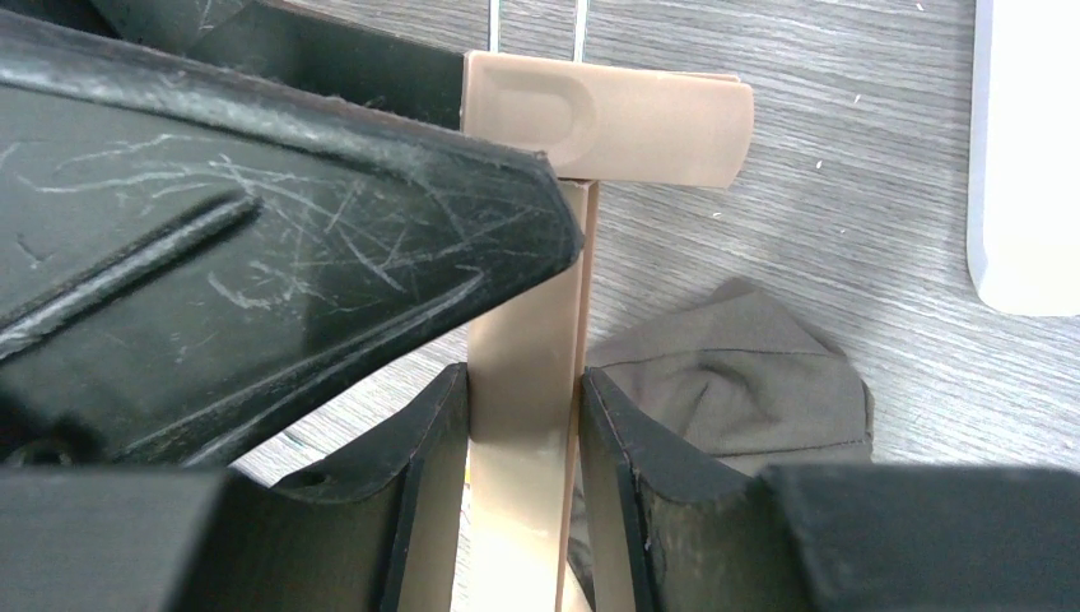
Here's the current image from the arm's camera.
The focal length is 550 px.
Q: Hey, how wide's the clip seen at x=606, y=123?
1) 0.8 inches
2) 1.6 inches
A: 1)
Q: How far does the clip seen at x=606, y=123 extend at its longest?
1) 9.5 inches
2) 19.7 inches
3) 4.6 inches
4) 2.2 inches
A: 4)
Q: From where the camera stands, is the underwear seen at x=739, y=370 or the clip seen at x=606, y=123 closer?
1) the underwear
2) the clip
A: 2)
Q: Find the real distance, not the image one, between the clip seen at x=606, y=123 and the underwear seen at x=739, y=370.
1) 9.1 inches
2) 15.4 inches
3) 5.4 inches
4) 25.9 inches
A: 3)
